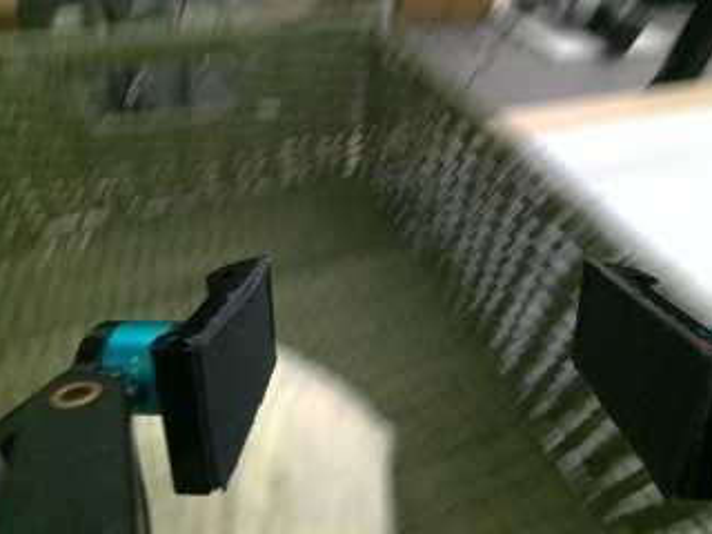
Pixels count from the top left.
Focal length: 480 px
the surface at <617, 58> observed depth: 2146 mm
depth of the surface at <648, 208>: 374 mm
spatial distance the surface at <648, 208> to the surface at <434, 290>: 213 mm
depth reading for the surface at <434, 290>: 290 mm
the surface at <21, 74> camera depth: 242 mm
the surface at <332, 172> camera distance: 351 mm
